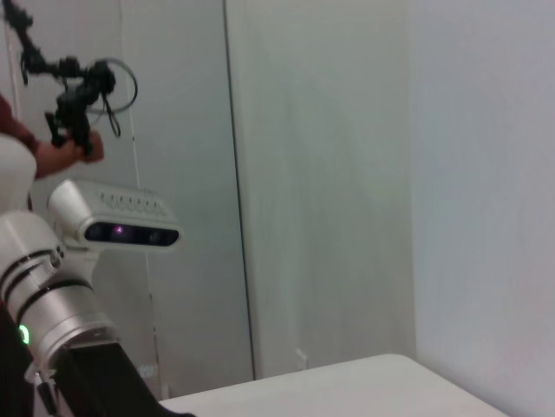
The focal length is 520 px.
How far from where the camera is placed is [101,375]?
398 mm

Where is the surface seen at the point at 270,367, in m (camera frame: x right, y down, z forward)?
(-0.048, 0.606, 2.024)

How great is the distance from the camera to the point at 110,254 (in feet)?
6.76

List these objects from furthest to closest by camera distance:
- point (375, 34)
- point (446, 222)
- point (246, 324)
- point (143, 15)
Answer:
point (246, 324), point (143, 15), point (375, 34), point (446, 222)

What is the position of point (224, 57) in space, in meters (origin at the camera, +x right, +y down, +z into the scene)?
(-0.226, -0.580, 2.010)

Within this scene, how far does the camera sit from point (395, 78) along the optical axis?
1.05m

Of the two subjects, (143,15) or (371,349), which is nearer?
(371,349)

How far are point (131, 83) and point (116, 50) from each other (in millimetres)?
124

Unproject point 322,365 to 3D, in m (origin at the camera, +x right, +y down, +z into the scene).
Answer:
(0.115, 0.460, 1.562)

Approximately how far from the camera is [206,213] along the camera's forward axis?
2.10 meters

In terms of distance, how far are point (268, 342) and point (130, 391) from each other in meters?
1.66

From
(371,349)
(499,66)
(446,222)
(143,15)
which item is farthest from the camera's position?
(143,15)

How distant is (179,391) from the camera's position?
2.20 metres

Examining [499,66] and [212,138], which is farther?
[212,138]

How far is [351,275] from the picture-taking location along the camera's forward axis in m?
1.31

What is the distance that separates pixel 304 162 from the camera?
1.50 metres

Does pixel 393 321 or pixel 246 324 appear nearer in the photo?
pixel 393 321

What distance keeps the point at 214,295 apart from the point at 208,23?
106.3 cm

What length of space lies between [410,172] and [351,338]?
0.73m

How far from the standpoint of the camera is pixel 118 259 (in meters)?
2.07

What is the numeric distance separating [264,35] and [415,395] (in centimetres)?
128.0

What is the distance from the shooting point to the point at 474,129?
62.2 cm

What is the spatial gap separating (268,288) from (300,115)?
0.72 metres
